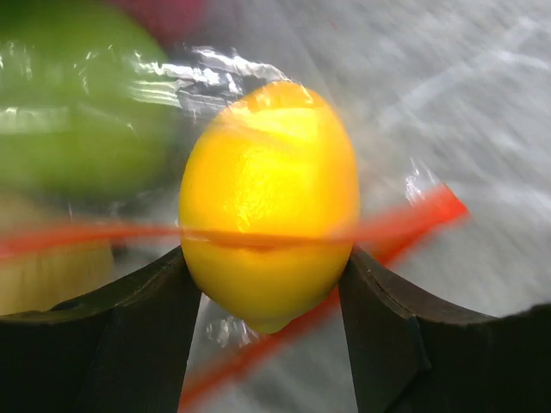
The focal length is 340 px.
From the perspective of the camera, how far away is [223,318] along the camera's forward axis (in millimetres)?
160

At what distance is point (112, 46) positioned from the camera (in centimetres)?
13.9

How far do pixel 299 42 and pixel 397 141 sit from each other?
0.073 metres

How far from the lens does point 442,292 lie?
0.156 metres

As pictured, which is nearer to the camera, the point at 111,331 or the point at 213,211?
the point at 111,331

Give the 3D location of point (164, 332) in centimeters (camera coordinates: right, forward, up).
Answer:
(-3.5, 10.0, -3.8)

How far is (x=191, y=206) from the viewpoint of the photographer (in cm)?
11.0

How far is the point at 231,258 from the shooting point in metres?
0.105

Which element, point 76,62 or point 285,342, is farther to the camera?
point 285,342

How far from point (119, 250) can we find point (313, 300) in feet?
0.344

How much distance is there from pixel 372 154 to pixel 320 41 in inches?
2.58

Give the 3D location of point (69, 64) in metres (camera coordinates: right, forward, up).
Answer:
(-0.084, 0.131, 0.055)

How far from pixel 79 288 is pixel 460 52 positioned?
0.695ft

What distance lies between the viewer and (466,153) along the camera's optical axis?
6.44 inches

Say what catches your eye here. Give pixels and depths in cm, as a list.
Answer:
- yellow fruit (269,201): 10.6 cm
- orange-red zip strip (413,219): 16.1 cm

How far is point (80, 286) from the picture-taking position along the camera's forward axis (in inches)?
5.67

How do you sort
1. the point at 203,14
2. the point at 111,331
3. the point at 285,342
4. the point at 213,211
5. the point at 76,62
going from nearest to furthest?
the point at 111,331, the point at 213,211, the point at 76,62, the point at 285,342, the point at 203,14

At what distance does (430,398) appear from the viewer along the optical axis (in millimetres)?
62
